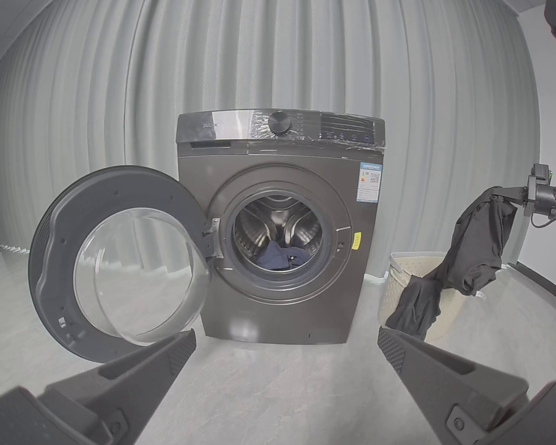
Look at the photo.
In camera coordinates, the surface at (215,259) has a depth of 0.621 m.
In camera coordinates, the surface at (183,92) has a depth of 0.894 m.
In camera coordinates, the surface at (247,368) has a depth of 0.609 m.
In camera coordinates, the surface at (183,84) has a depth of 0.877 m.
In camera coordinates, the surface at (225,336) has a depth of 0.712 m.
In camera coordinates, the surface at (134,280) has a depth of 0.368 m.
